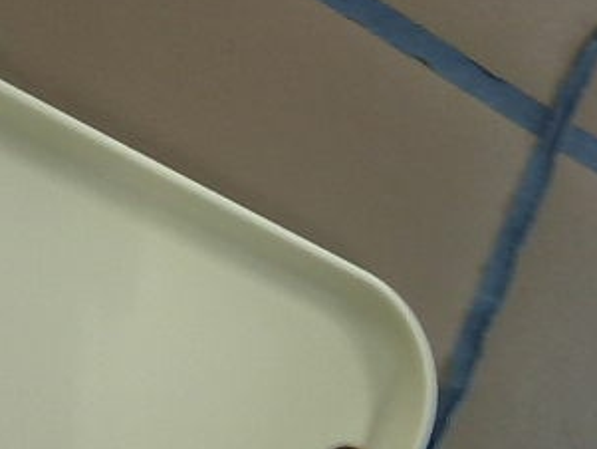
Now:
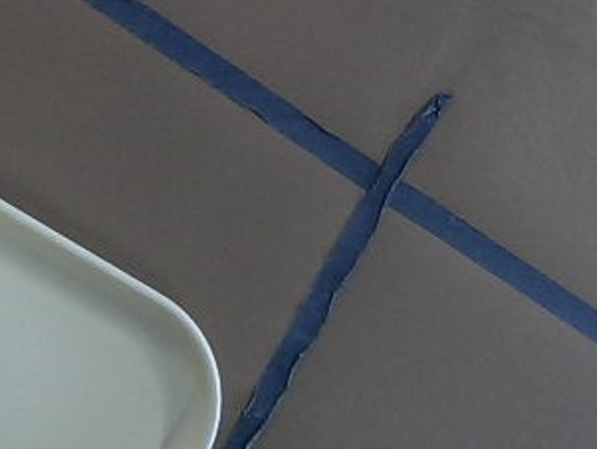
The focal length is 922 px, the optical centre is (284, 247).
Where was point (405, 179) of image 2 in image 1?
[575, 122]
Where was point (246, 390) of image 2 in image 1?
[442, 360]
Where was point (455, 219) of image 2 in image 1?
out of view
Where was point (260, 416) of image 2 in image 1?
[457, 385]
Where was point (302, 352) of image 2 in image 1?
[490, 316]
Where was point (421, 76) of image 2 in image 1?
[582, 7]
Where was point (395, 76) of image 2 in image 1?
[557, 9]
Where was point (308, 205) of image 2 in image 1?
[482, 157]
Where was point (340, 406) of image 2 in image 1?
[530, 369]
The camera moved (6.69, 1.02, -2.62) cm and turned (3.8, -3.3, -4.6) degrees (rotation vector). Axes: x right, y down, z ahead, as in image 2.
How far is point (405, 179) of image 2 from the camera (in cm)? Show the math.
Same point in image 1: (575, 122)
Lens distortion: small
With the camera's turn undone = (575, 122) rotated by (-3.8, 3.3, 4.6) degrees = (639, 208)
Parallax in x = 639 − 405 = 234 px
Pixels from centre = 639 − 284 = 355 px
Depth = (focal length × move right − pixels from centre × move ahead) / parallax = (922 × 6.69 − 355 × (-2.62)) / 234 = (6168.18 − (-930.1)) / 234 = 7098.28 / 234 = 30.3 cm
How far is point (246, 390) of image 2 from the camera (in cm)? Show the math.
Same point in image 1: (442, 360)
Lens distortion: small
With the camera's turn undone = (442, 360) rotated by (-3.8, 3.3, 4.6) degrees = (487, 439)
Parallax in x = 487 − 246 = 241 px
Pixels from centre = 487 − 284 = 203 px
Depth = (focal length × move right − pixels from centre × move ahead) / parallax = (922 × 6.69 − 203 × (-2.62)) / 241 = (6168.18 − (-531.86)) / 241 = 6700.04 / 241 = 27.8 cm
